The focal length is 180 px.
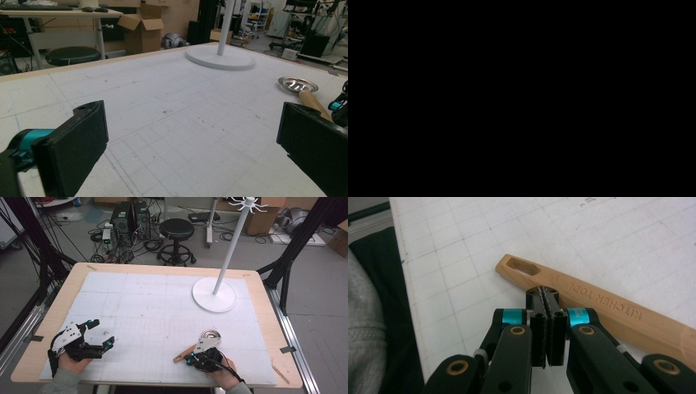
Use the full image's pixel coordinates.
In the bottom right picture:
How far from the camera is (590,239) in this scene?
0.439 ft

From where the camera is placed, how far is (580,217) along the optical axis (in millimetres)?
144

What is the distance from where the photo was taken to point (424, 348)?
111mm

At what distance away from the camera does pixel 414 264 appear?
14.0 cm

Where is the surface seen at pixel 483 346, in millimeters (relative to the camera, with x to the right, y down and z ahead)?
(-16, 21, 72)

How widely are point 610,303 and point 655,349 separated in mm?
33

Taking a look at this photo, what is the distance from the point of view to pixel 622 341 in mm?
90

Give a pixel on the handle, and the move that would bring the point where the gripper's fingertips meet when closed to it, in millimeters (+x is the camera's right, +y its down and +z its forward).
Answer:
(602, 310), offset (33, -1, -20)

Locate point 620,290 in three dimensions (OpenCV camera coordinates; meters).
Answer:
(0.064, -0.003, 0.114)

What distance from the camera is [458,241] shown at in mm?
145

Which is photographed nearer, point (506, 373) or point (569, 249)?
point (506, 373)

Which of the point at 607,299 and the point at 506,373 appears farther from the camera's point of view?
the point at 607,299

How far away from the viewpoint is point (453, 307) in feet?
0.40

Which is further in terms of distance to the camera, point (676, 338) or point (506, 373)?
point (676, 338)

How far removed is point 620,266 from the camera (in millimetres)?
122

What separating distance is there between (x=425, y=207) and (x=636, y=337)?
20.1 centimetres

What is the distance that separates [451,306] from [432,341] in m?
0.03

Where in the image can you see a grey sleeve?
(364, 332)

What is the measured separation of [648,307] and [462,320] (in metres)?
0.12
